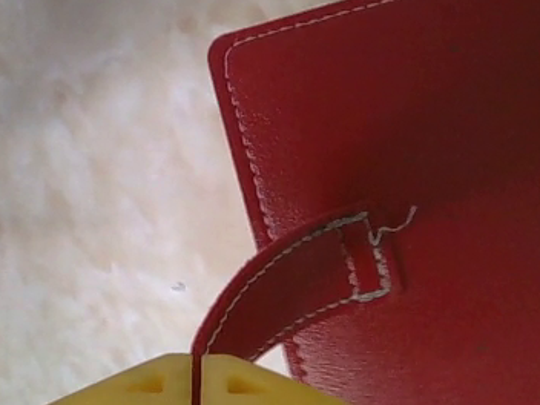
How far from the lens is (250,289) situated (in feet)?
0.360

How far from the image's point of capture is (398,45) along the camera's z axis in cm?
12.4

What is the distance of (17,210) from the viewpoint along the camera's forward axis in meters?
0.326

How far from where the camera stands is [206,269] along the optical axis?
0.230 m

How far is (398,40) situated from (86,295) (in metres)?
0.218

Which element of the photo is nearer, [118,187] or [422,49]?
[422,49]

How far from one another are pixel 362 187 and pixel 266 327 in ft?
0.117

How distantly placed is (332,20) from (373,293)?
0.190 ft

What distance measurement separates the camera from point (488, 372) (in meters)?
0.134

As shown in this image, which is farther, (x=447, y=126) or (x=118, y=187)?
(x=118, y=187)

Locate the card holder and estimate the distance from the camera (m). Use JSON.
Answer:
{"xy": [441, 181], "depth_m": 0.128}

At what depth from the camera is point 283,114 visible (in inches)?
5.11

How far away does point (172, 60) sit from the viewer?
0.221 m

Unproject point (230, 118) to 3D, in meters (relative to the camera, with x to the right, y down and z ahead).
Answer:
(-0.009, -0.019, 0.133)

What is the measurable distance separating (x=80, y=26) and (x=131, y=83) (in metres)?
0.043

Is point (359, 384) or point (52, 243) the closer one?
point (359, 384)

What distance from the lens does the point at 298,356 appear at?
0.138 metres

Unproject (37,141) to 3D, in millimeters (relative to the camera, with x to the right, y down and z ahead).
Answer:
(-119, -31, 297)
